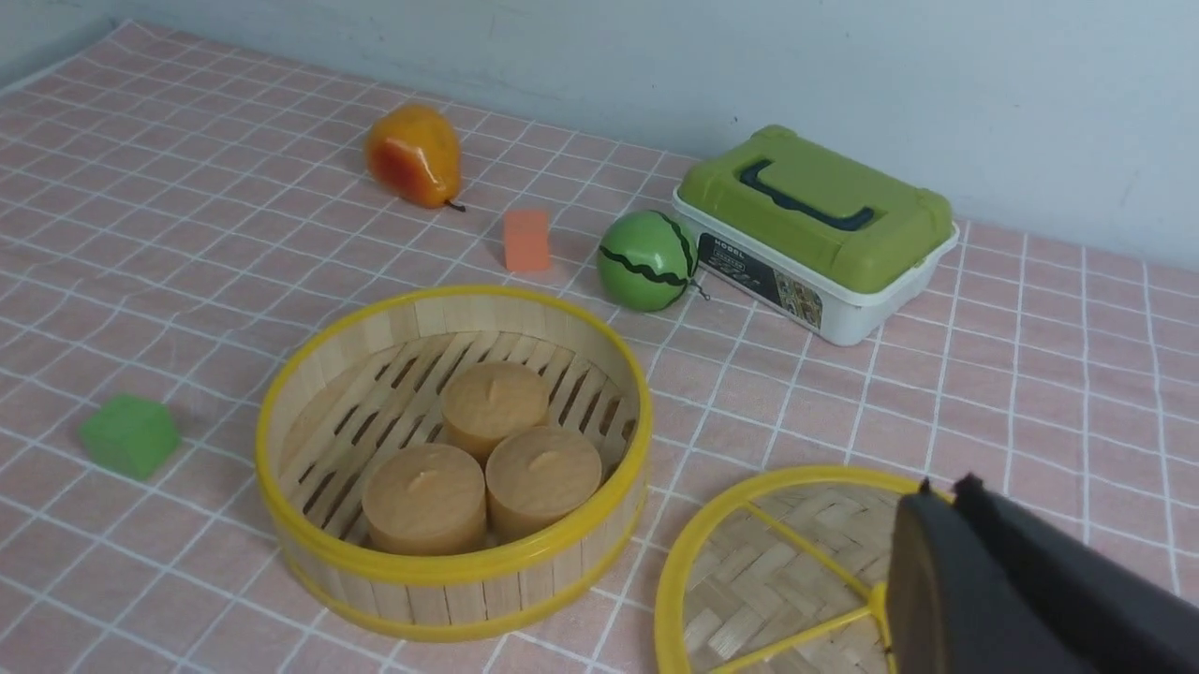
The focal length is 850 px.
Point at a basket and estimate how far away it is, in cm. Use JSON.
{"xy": [351, 396], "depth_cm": 54.2}
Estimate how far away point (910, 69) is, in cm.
73.1
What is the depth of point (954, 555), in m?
0.093
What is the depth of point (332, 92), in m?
0.946
